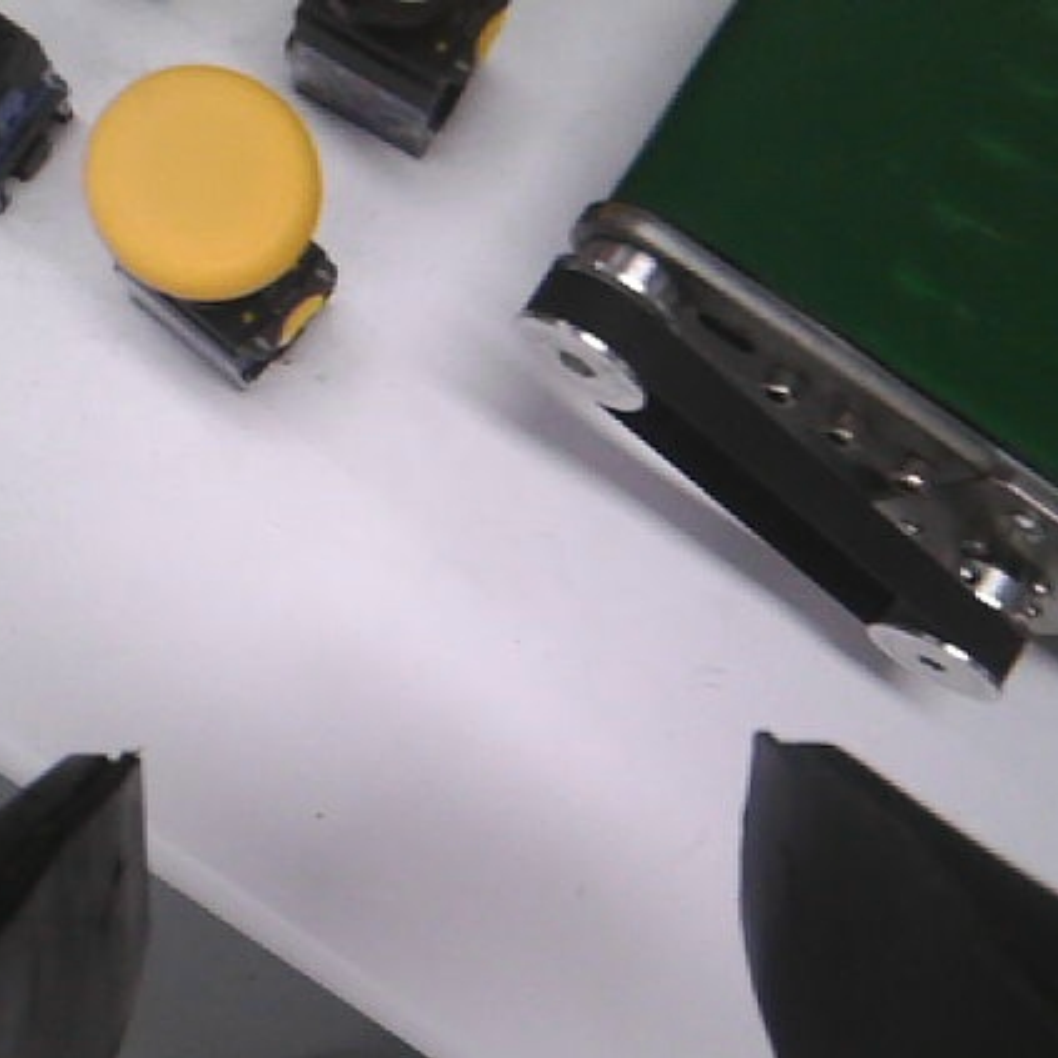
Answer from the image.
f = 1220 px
How broad is the yellow button at pixel (203, 186)?
A: 4 cm B: 2 cm
A: 4 cm
What is the depth value of the yellow button at pixel (203, 186)?
A: 38 cm B: 11 cm C: 20 cm D: 6 cm
C: 20 cm
